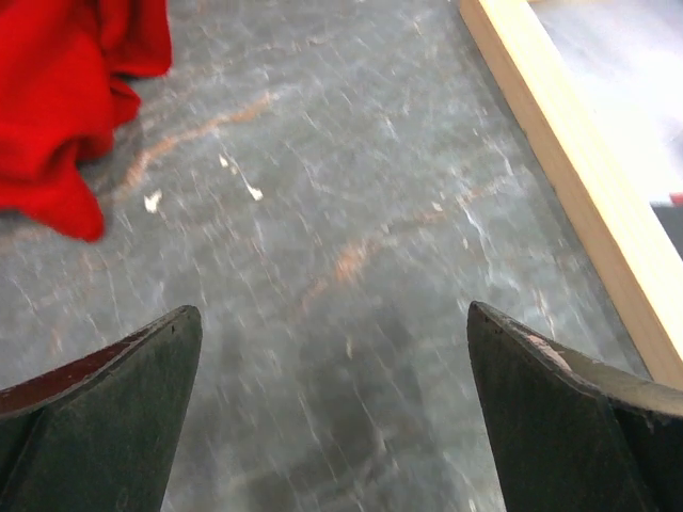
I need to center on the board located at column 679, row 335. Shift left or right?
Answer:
The answer is right.
